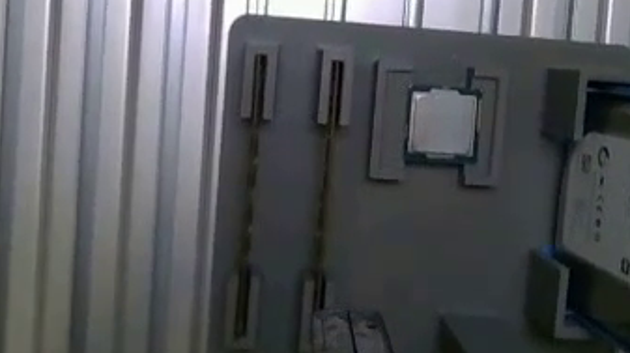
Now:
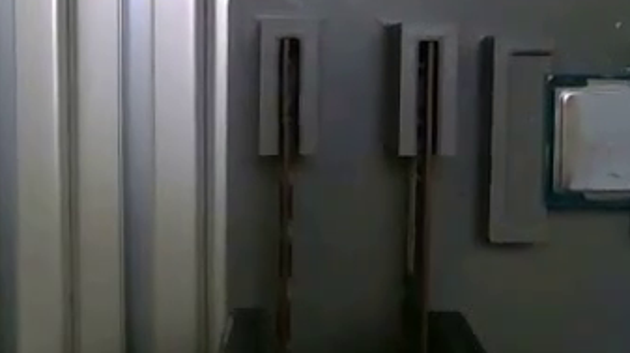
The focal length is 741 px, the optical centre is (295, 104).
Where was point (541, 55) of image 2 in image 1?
[405, 72]
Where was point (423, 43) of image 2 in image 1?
[334, 62]
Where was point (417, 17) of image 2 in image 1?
[337, 46]
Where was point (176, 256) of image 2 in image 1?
[189, 176]
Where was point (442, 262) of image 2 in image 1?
[343, 189]
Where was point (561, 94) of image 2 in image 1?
[416, 95]
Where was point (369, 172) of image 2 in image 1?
[303, 134]
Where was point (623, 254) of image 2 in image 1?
[451, 192]
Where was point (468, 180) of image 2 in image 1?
[361, 142]
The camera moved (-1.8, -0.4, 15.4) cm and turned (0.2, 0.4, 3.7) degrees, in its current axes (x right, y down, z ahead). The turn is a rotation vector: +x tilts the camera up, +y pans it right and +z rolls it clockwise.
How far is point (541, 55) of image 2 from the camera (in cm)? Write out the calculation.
Same point in image 1: (405, 72)
Lens distortion: small
With the camera's turn undone = (405, 72) rotated by (-0.2, -0.4, -3.7) degrees = (397, 68)
Disparity in x = 397 - 541 = -144 px
Pixels from centre = 397 - 295 = 102 px
Depth = (focal length * move right - pixels from centre * move ahead) / disparity = (741 * (-1.8) - 102 * 15.4) / (-144) = (-1333.8 - 1570.8) / (-144) = -2904.6 / (-144) = 20.2 cm
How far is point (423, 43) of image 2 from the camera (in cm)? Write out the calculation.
Same point in image 1: (334, 62)
Lens distortion: small
With the camera's turn undone = (334, 62) rotated by (-0.2, -0.4, -3.7) degrees = (326, 62)
Disparity in x = 326 - 423 = -97 px
Pixels from centre = 326 - 295 = 31 px
Depth = (focal length * move right - pixels from centre * move ahead) / disparity = (741 * (-1.8) - 31 * 15.4) / (-97) = (-1333.8 - 477.4) / (-97) = -1811.2 / (-97) = 18.7 cm
